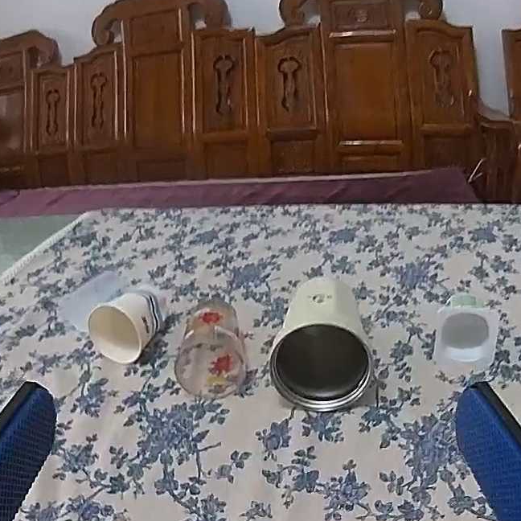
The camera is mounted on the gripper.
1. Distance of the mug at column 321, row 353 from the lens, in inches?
17.9 inches
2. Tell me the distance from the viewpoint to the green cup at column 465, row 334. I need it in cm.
45.4 centimetres
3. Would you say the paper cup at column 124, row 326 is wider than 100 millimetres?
No
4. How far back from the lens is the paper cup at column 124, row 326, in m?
0.520 metres
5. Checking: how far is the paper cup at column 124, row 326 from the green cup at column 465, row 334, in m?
0.356 metres
